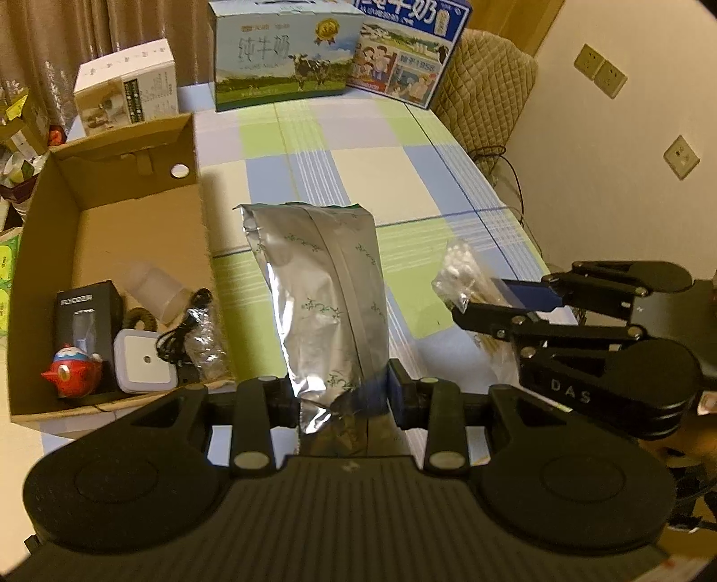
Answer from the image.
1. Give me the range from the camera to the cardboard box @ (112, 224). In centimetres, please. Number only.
37.9
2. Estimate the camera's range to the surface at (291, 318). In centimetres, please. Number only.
11.8
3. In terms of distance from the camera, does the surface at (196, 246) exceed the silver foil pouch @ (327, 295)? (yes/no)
yes
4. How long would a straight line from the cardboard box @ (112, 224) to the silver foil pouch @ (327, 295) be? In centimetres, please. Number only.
42.2
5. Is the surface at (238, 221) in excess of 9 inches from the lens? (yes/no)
yes
